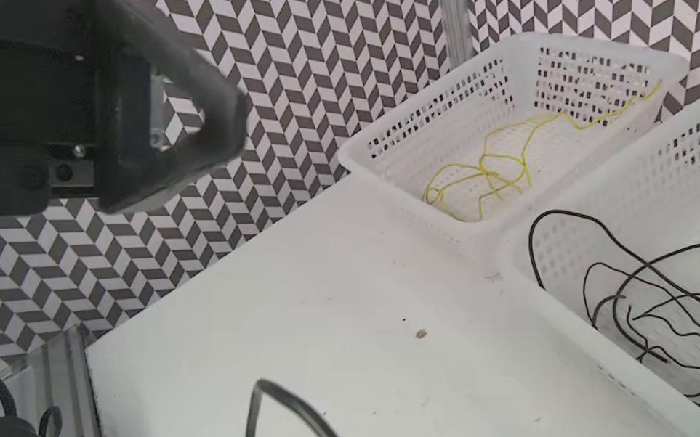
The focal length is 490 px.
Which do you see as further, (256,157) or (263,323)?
(256,157)

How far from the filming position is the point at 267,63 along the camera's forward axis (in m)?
0.711

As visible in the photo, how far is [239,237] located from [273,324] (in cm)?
23.0

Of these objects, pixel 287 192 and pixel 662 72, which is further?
pixel 287 192

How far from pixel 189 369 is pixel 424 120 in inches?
17.22

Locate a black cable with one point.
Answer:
[312,420]

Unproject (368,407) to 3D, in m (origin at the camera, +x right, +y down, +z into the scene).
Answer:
(0.020, 0.175, 0.466)

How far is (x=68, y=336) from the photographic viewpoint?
685mm

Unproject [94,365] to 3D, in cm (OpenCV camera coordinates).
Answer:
(-33.6, 18.6, 64.6)

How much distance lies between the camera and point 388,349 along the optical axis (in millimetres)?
513

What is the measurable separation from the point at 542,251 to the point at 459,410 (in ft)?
0.517

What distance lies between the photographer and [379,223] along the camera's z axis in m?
0.674

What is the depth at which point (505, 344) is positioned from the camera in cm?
47.5

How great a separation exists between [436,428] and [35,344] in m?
0.575

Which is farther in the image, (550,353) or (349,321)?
(349,321)

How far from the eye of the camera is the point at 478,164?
71.1cm

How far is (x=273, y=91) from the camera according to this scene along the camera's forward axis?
0.730 meters

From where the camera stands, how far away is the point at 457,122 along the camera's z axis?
2.317ft
